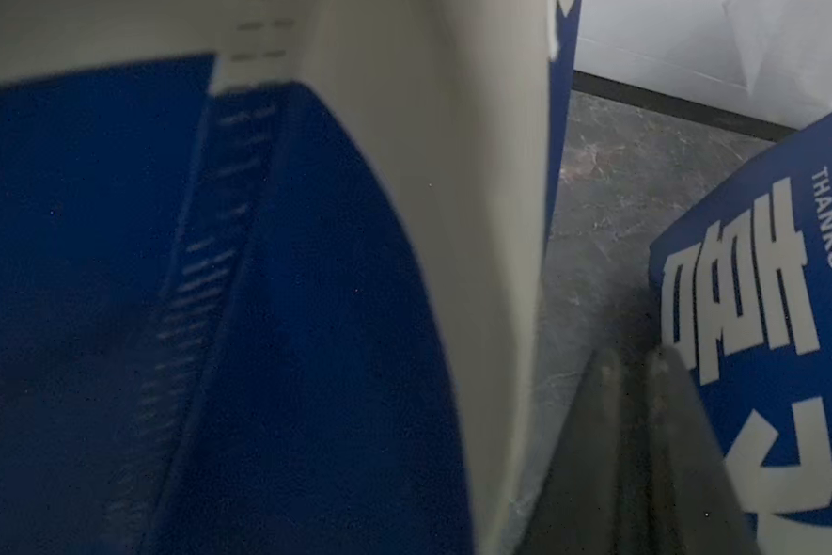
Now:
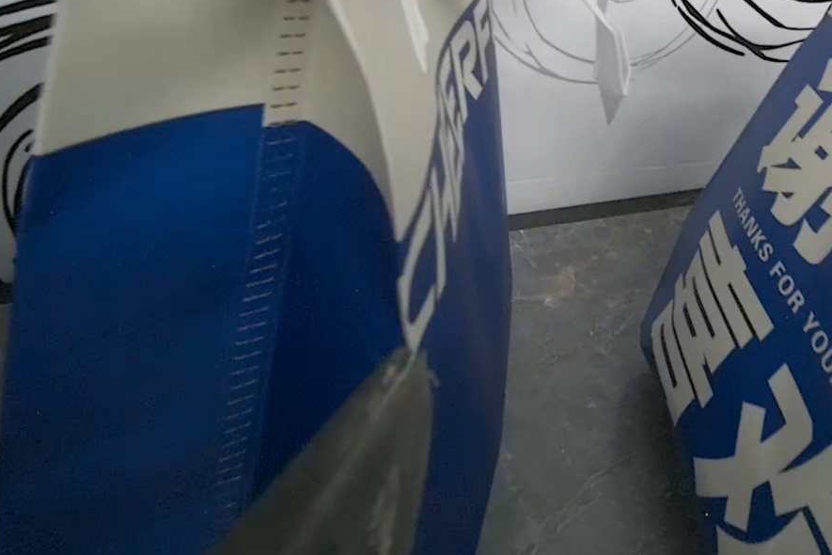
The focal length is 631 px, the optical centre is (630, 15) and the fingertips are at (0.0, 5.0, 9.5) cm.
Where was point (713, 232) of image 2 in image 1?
[775, 200]
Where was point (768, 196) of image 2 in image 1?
out of view
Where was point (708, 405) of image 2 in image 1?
[709, 386]
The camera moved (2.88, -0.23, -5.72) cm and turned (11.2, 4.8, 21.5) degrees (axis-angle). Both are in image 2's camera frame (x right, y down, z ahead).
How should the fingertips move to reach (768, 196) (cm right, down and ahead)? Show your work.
In image 1: out of view, so can't triangulate
Depth by eye ≈ 27.8 cm
Right of the camera ≈ 6.1 cm
Down from the camera ≈ 7.4 cm
Offset = (right, down, depth) − fingertips = (6.1, 7.4, 27.8) − (0.0, 5.0, 9.5) = (6.1, 2.4, 18.3) cm
Between the fingers? no
